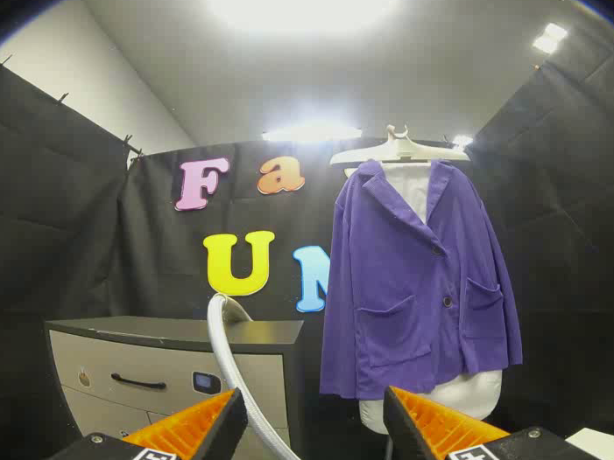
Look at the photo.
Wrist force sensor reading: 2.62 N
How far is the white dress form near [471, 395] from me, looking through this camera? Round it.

42 centimetres.

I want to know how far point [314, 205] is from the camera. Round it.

130 centimetres.

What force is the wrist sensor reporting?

The wrist sensor is reporting 2.62 N.

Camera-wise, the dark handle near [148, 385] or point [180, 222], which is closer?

The dark handle near [148, 385].

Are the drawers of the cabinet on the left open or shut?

They look shut.

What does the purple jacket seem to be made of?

It seems to be made of a soft woven or knit fabric.

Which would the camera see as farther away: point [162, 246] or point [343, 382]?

Point [162, 246].

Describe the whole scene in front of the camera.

A purple jacket hangs on a white form with a hanger at the top, against black sheeting with colorful letters on it. To the left is a pale cabinet with a dark top, and a white hose-like object curves in front of it. Bright ceiling lights shine overhead, and the gripper's orange and black fingers show at the bottom.

